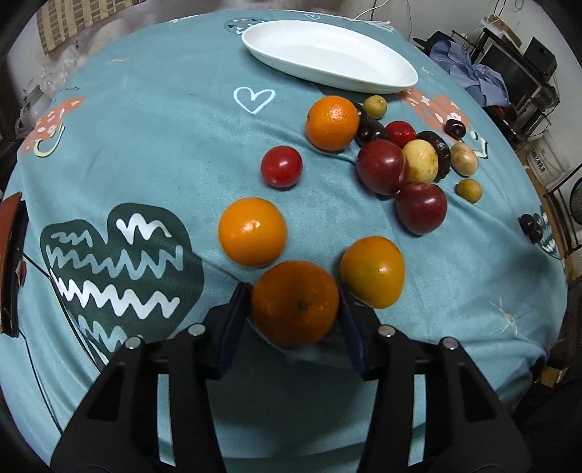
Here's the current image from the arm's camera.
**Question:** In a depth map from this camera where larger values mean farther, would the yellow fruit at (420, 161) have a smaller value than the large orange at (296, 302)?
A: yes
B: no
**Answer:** B

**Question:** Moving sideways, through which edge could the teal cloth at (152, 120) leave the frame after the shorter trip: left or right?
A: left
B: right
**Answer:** A

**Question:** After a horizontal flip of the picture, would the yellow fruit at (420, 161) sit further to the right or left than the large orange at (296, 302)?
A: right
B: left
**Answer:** B

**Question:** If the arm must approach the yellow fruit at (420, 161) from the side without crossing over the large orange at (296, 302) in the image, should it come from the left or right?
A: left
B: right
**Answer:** B

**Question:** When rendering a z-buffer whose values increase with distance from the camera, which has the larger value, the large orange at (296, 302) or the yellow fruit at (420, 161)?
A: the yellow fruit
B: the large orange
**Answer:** A

